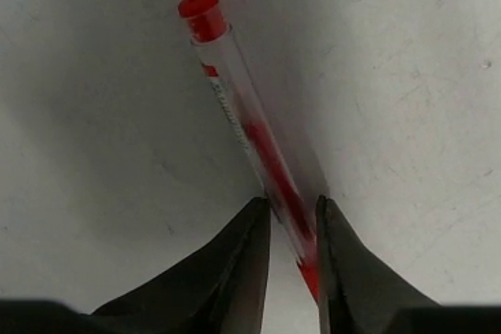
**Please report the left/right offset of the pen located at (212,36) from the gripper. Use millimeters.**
Left 15 millimeters

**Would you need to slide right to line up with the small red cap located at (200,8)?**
No

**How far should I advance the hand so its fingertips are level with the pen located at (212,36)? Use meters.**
0.007 meters

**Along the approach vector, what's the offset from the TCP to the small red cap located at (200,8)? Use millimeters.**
9 millimeters

